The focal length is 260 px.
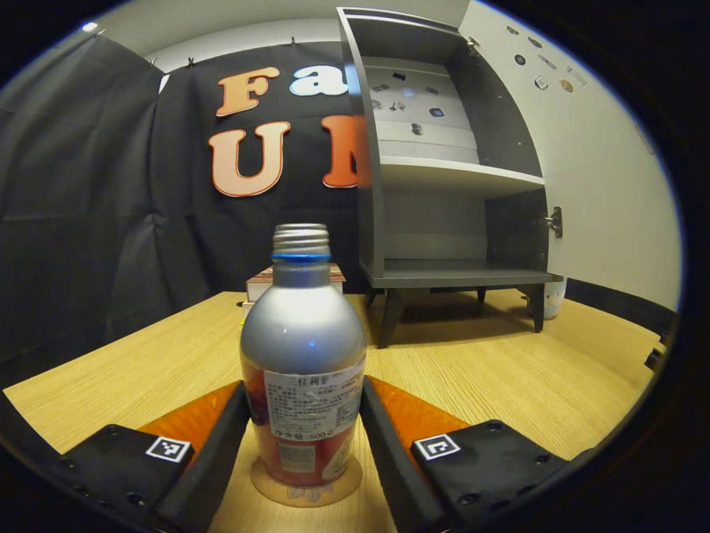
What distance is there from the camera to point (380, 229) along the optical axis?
0.346m

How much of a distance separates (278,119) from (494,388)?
0.974m

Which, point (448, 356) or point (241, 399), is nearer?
point (241, 399)

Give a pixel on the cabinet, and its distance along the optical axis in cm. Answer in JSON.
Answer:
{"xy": [446, 163], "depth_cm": 35.5}

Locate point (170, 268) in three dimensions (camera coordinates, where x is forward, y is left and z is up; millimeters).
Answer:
(705, 631, -5)

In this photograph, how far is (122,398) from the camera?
0.164m

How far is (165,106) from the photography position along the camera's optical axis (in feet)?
2.051

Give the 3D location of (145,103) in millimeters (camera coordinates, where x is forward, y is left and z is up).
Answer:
(544, 792, 787)

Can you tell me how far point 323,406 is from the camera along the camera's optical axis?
92 mm

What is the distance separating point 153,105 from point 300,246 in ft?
3.924

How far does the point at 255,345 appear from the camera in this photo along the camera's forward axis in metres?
0.093

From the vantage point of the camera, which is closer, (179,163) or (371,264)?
(371,264)

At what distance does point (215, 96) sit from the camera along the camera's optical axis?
685 mm

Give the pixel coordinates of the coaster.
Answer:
(307, 486)

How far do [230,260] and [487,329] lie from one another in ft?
2.581

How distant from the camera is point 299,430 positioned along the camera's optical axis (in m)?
0.091

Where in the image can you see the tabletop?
[509,376]

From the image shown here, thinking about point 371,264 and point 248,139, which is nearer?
point 371,264

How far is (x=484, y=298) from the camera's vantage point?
0.662 m

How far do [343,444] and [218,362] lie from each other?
0.288 m

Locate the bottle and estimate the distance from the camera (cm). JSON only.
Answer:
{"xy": [304, 360], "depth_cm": 8.8}
